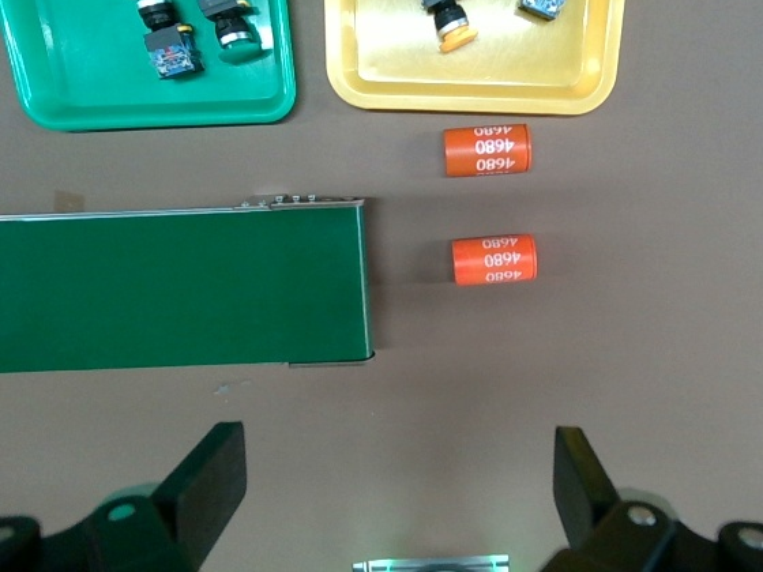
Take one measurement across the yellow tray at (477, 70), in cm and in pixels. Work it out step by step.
Real size ≈ 26.4 cm
Edges: (326, 17), (621, 17)
Size in pixels = 621 − 326 = 295 px
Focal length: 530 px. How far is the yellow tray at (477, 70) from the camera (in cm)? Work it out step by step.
Distance from the camera = focal length × real size / size in pixels = 530 × 26.4 / 295 = 47.4 cm
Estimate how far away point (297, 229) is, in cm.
47.2
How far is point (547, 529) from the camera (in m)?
0.657
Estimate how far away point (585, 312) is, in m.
0.578
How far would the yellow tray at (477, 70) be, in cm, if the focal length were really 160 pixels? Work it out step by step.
Distance from the camera = focal length × real size / size in pixels = 160 × 26.4 / 295 = 14.3 cm
